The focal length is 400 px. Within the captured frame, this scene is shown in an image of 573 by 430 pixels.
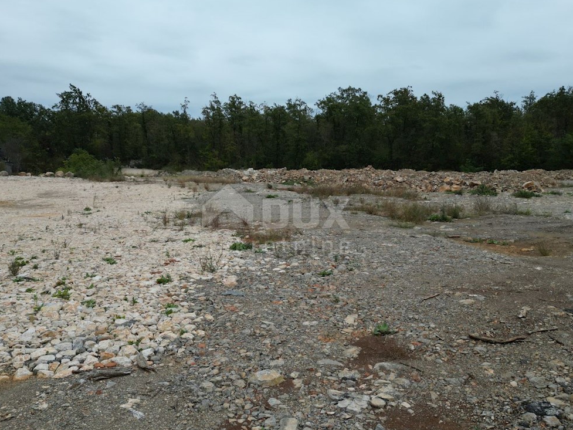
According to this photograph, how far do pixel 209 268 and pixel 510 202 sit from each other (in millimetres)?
14273

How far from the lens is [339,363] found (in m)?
3.89

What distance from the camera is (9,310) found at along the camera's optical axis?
4.86 metres

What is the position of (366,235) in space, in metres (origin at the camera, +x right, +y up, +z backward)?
(1.96, -0.51, -9.80)

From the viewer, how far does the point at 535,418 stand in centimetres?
300

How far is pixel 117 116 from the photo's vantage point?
1785 inches

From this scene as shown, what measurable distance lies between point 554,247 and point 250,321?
693cm

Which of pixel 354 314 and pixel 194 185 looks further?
pixel 194 185

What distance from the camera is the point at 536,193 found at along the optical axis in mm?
19486

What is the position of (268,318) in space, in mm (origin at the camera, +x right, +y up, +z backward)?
(-230, -1289, -4919)

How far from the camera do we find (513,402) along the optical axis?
3192 mm

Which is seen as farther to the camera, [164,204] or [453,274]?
[164,204]

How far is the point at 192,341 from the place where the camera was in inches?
171

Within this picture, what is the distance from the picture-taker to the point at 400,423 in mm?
2998

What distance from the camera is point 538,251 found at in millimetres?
7988

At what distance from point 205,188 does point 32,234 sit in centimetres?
1325

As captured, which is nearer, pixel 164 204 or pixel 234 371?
pixel 234 371

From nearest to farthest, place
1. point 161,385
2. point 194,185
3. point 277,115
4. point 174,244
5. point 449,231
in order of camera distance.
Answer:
point 161,385 < point 174,244 < point 449,231 < point 194,185 < point 277,115

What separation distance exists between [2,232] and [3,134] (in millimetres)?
48832

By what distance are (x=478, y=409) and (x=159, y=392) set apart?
2.62 metres

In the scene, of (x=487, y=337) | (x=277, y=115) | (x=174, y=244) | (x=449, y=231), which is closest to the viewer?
(x=487, y=337)

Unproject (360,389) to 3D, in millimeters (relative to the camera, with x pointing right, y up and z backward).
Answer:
(645, -1519, -3440)

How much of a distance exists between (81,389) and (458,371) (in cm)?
340
